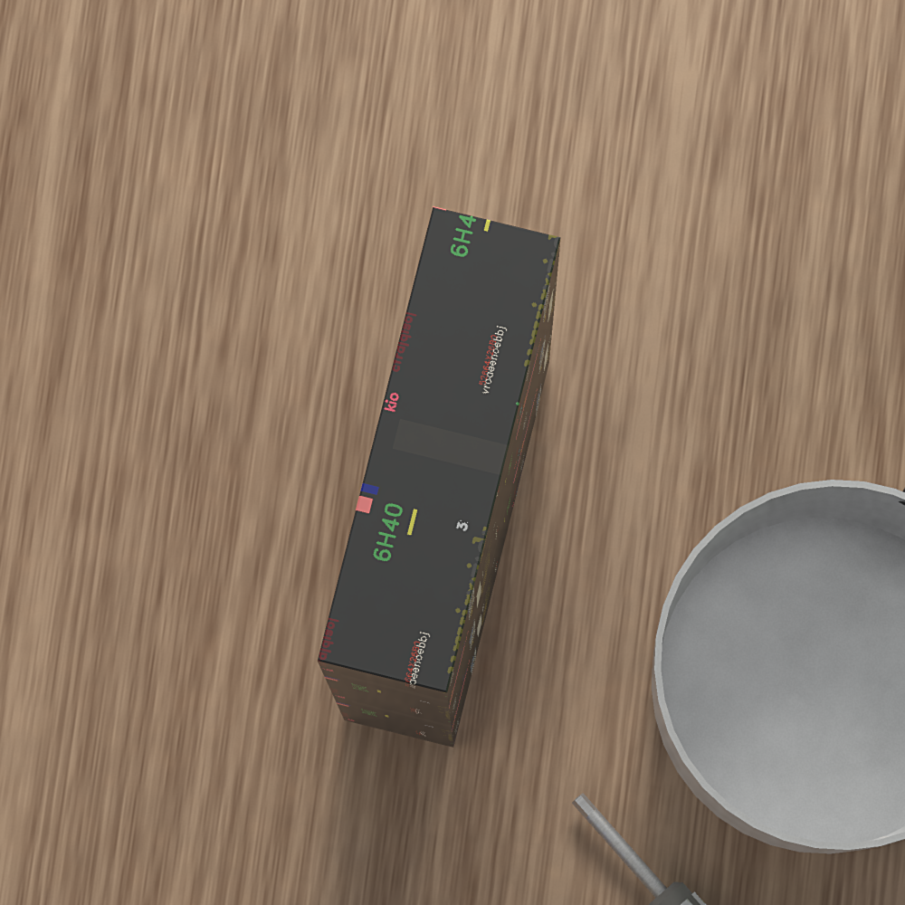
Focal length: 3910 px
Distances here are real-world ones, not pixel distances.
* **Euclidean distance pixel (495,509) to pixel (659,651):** 20 cm.
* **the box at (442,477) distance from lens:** 159 cm.
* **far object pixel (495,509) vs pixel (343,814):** Pixel (343,814).
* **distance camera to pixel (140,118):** 193 cm.
